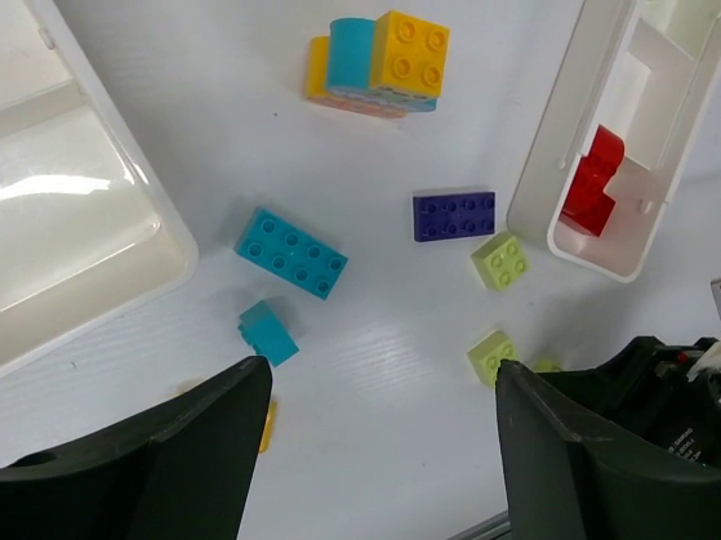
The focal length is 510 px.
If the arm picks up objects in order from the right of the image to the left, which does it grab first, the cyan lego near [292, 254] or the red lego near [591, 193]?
The red lego

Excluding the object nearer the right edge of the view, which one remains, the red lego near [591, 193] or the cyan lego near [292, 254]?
The cyan lego

